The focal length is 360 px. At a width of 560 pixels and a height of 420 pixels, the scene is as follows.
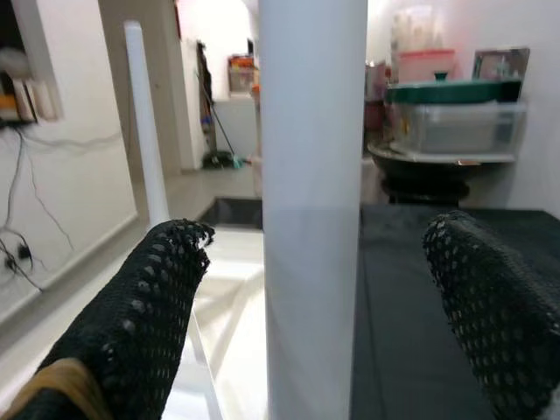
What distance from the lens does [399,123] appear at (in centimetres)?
114.2

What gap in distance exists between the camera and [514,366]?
0.064 metres

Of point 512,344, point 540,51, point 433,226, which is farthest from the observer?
point 540,51

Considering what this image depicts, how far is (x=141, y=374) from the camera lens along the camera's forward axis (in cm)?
6.4

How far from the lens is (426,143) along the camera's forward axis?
999 mm

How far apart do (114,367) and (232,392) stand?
356mm

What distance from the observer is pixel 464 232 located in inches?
3.41

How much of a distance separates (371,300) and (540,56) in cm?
79.2

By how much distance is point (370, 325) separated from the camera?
0.497m

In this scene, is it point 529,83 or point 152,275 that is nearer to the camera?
point 152,275

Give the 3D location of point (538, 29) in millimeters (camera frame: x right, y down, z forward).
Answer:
(643, -441, 887)

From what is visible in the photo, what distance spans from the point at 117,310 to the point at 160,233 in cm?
2.6

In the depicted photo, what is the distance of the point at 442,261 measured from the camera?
0.089 meters

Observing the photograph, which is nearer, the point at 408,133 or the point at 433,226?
the point at 433,226

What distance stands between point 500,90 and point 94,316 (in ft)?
3.790

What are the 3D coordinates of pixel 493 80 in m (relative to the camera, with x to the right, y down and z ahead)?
(0.586, -0.346, 0.976)

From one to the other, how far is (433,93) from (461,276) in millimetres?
1021

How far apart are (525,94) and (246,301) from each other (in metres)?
0.912

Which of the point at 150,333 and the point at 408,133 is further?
the point at 408,133

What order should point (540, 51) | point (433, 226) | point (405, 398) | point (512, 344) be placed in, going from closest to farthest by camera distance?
point (512, 344) → point (433, 226) → point (405, 398) → point (540, 51)

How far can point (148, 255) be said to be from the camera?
77mm

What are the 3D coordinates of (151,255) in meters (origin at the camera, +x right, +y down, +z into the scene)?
(-0.028, 0.011, 0.077)

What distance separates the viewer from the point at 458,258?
0.083 m
